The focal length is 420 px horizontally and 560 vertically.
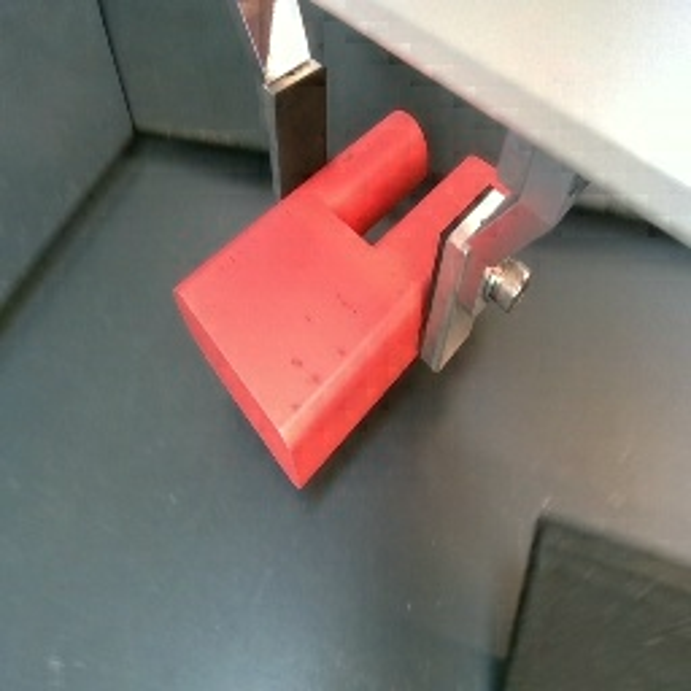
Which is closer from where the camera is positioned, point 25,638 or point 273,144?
point 25,638

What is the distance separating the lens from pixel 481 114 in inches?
7.09

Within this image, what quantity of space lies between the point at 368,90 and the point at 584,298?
0.11m

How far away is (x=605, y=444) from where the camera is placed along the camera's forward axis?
5.41 inches

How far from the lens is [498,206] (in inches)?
4.48

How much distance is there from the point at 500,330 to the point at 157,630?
0.14 metres

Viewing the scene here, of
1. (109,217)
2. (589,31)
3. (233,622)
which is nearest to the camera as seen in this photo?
(589,31)

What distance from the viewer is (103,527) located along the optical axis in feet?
0.45

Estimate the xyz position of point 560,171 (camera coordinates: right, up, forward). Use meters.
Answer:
(0.049, 0.029, 0.092)

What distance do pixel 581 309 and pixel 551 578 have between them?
10.1 centimetres

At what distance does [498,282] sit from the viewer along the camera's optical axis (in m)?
0.12

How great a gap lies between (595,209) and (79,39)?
25.5 cm

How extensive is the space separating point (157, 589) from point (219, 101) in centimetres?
17.2

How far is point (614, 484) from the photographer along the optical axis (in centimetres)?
13.1

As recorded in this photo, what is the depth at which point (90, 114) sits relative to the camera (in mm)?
212

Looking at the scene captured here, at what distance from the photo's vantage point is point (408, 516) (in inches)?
5.18

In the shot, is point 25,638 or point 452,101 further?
point 452,101

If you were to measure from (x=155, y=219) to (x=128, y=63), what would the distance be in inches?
2.94

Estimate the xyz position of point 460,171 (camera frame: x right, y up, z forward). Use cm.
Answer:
(4.6, 4.9, 15.7)

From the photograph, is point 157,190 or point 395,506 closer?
point 395,506

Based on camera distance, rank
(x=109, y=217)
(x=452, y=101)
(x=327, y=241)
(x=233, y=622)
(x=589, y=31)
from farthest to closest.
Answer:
(x=109, y=217)
(x=452, y=101)
(x=327, y=241)
(x=233, y=622)
(x=589, y=31)

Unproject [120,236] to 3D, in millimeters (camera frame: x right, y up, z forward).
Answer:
(-105, 40, 202)

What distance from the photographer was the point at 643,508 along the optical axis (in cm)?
12.7
